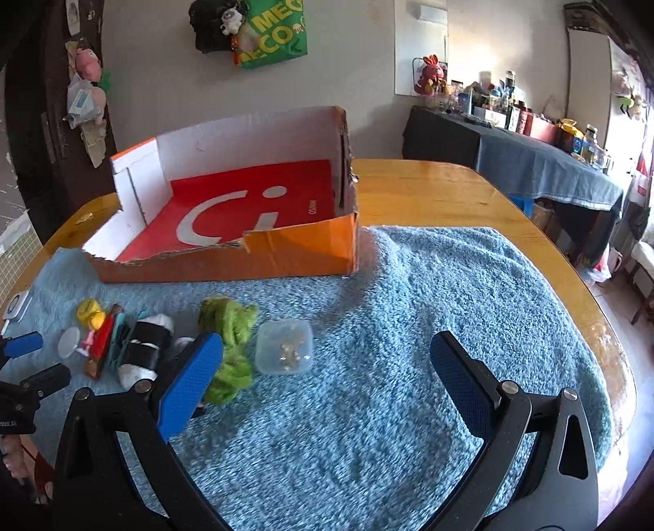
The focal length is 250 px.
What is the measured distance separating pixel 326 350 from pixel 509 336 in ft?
0.465

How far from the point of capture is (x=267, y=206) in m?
0.320

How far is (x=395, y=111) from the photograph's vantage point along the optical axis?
1.110 metres

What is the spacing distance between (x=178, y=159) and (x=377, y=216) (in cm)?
32.0

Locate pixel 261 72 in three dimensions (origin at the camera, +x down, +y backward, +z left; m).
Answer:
(-0.941, -0.960, 0.313)

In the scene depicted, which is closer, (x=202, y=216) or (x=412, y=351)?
(x=412, y=351)

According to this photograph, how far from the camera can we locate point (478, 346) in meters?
0.150

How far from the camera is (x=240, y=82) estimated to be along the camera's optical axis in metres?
0.987

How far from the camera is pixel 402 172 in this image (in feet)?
1.354

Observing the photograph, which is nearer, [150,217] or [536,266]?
[536,266]

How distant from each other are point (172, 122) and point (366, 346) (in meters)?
1.536

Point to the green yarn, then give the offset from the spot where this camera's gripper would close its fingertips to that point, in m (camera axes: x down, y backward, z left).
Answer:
(229,322), offset (0.000, -0.014, 0.059)

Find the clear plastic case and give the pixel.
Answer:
[285, 347]

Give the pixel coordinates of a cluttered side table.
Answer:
(551,163)

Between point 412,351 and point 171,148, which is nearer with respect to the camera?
point 412,351

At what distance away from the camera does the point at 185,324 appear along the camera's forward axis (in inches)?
6.87

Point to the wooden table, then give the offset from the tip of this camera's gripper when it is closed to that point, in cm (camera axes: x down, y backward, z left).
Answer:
[429,191], offset (-14.5, -22.2, -15.8)

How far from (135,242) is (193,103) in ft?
4.012

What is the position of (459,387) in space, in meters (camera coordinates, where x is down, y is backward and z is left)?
(0.047, -0.079, -0.051)

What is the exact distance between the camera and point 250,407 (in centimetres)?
12.9

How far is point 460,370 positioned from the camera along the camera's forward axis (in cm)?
7.9
